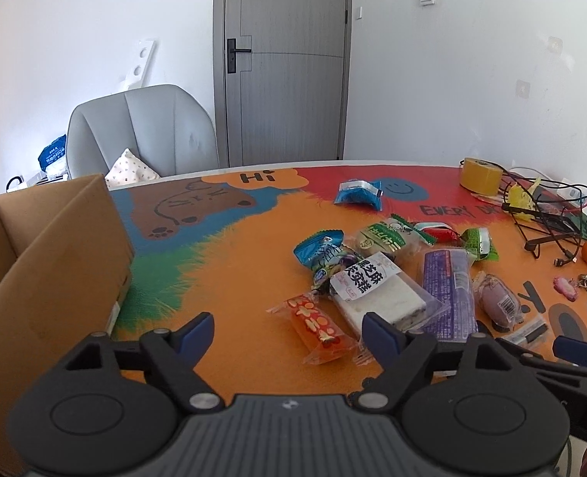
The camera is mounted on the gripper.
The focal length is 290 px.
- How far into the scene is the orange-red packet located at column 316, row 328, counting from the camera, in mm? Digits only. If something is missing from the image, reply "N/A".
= 165
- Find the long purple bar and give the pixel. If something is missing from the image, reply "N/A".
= column 448, row 291
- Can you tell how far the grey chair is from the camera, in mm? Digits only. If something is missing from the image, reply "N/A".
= 746
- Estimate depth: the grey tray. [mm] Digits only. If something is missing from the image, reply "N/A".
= N/A
